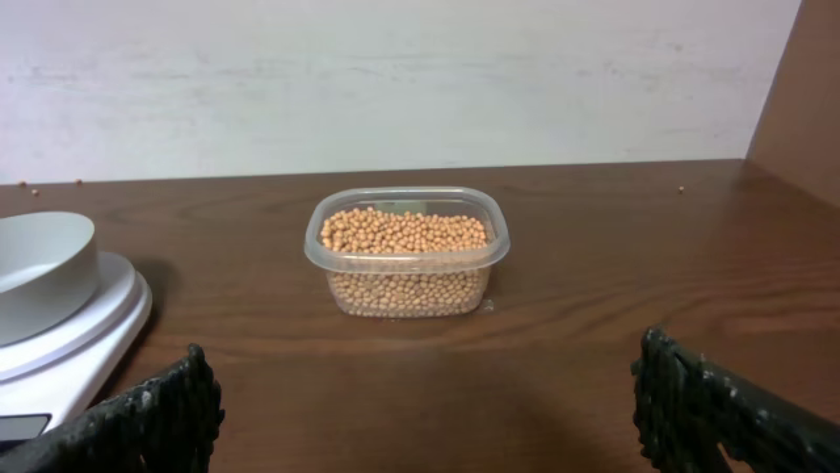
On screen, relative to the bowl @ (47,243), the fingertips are lower.
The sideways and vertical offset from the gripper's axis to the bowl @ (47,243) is 29.9 centimeters to the left and 7.7 centimeters down.
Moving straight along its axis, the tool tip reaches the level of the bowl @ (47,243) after 23.2 centimeters.
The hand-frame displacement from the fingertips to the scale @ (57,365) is 24.2 centimeters to the left, 12.7 centimeters down and 14.7 centimeters forward.
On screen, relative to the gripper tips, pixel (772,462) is lower.
